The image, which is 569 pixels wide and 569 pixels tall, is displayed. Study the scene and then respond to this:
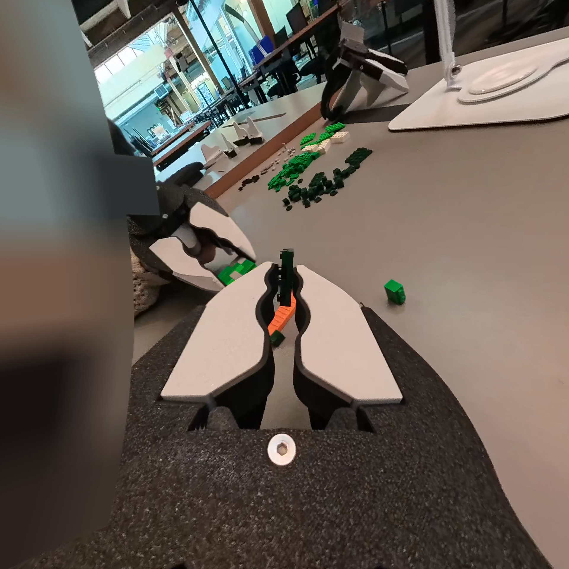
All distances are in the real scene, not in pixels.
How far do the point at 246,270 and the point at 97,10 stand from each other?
626.5 cm

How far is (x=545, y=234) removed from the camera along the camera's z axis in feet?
0.51

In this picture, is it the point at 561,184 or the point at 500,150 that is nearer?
the point at 561,184

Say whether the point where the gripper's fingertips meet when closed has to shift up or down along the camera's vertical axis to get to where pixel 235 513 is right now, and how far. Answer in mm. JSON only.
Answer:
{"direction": "down", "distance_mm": 49}

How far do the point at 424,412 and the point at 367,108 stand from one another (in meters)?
0.58

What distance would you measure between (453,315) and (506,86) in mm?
306

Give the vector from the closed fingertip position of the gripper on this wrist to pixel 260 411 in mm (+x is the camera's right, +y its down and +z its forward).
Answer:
(-18, 102, 29)

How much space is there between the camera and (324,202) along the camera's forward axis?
321 mm

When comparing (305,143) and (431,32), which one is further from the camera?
(431,32)

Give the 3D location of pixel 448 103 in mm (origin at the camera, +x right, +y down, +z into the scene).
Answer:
(218, -241, 318)

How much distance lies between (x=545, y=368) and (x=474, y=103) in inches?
12.98

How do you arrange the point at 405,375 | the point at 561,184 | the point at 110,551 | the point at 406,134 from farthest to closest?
the point at 406,134 > the point at 561,184 > the point at 405,375 > the point at 110,551

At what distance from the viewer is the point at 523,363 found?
12.1 centimetres

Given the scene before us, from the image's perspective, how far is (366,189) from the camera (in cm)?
29.2

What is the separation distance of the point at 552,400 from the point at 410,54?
13.636 feet

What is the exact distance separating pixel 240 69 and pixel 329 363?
674.9cm

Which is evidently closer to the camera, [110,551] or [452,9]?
[110,551]

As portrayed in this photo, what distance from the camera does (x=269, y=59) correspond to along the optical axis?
2837 mm

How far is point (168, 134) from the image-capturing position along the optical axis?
4.63 meters

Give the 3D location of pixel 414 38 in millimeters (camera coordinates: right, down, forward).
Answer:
(1793, -3400, 3294)

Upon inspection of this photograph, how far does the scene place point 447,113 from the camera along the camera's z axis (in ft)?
0.99

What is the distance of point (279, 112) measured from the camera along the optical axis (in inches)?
30.54

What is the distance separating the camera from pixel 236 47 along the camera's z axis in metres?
4.92

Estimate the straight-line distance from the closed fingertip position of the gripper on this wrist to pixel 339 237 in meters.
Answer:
0.14

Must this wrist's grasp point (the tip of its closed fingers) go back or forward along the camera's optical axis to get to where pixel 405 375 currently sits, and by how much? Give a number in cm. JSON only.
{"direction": "back", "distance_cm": 7.4}

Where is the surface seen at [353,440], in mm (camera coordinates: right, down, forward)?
(15, 33, 51)

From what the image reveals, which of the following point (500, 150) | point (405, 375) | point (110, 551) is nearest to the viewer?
point (110, 551)
